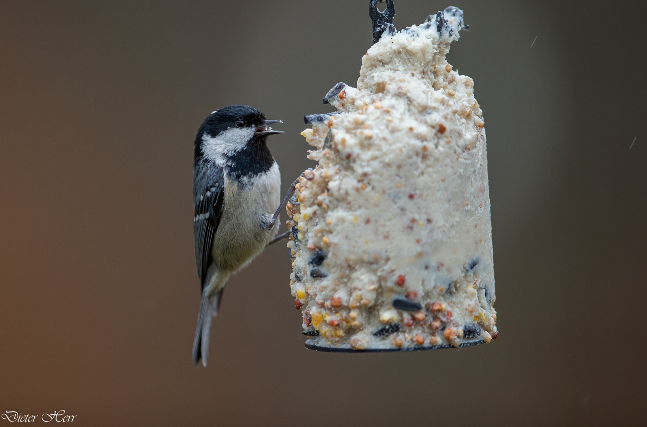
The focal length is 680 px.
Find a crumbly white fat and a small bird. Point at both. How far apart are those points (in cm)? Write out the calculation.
Crumbly white fat: at (397, 206), depth: about 21.8 cm
Small bird: at (231, 204), depth: about 31.0 cm
Gap in the image plane: about 6.6 cm
Depth gap = 31.0 - 21.8 = 9.2 cm
Total distance = sqrt(gap in the image plane^2 + depth gap^2) = sqrt(6.6^2 + 9.2^2) = 11.3 cm
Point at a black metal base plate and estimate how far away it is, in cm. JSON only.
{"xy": [385, 350], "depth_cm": 21.9}
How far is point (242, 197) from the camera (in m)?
0.308
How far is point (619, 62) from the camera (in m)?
0.418
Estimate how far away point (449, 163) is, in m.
0.222
